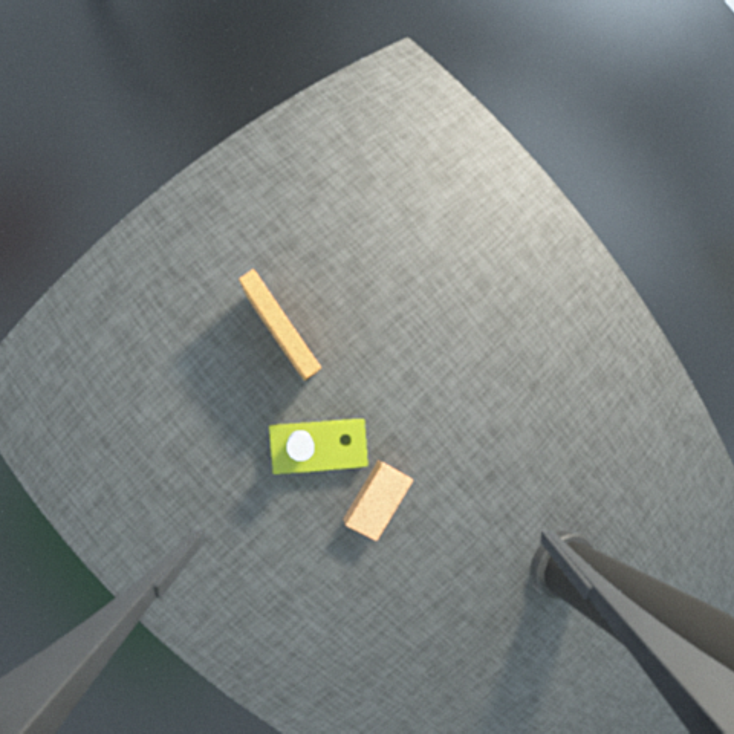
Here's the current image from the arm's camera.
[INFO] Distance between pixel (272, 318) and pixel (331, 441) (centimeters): 13
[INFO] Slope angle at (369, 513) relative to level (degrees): 0
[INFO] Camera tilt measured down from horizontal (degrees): 80
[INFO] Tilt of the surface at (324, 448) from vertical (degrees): 90
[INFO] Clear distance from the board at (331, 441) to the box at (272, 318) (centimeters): 4
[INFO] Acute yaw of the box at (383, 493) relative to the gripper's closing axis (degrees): 59
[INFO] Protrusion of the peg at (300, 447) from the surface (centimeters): 4
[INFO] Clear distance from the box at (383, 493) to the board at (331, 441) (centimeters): 1
